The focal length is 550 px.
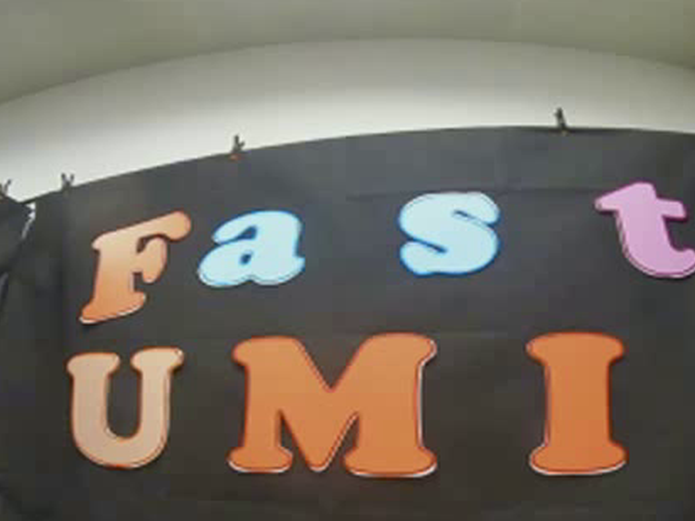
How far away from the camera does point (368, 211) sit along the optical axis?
1.036 meters

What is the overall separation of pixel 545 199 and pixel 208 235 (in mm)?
649

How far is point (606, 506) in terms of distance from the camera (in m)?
0.720

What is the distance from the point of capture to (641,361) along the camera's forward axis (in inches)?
32.16

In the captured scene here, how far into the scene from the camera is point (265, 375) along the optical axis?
928mm

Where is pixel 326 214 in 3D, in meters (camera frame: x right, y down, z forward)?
(-0.040, -0.101, 1.053)

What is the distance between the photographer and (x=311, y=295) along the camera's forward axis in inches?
38.60

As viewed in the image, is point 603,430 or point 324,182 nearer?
point 603,430

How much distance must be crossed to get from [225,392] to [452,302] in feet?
1.434

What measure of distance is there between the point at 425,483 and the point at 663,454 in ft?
1.326

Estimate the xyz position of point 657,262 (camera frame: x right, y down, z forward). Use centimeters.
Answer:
(55.4, -2.8, 89.8)

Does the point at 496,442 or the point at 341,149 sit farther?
the point at 341,149

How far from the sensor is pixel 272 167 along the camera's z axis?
1.136 meters

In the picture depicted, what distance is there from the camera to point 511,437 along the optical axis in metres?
0.802

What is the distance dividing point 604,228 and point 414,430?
1.777 feet

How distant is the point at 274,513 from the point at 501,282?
0.596 meters

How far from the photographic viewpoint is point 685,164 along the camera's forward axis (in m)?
0.990

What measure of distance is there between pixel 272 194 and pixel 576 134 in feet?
2.045

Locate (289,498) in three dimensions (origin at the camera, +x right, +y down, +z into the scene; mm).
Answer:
(-102, 443, 827)

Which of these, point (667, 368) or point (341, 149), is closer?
point (667, 368)

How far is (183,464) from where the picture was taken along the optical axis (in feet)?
2.934
